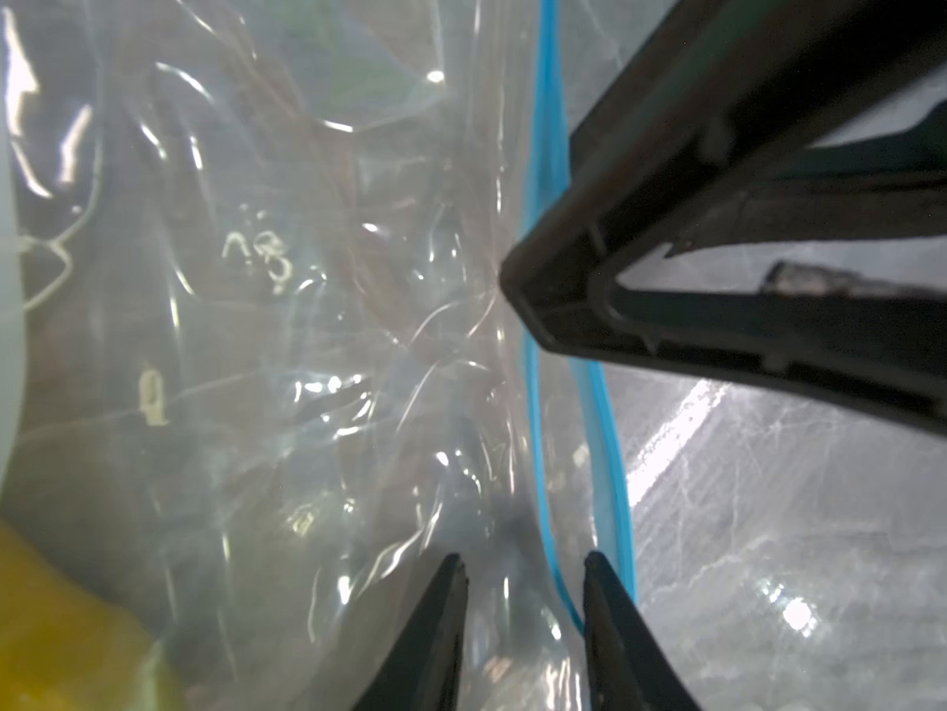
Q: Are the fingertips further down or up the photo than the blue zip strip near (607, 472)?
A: down
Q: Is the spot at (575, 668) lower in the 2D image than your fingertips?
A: yes
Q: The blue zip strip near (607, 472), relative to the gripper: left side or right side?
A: right
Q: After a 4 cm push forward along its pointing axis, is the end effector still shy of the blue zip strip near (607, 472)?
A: no
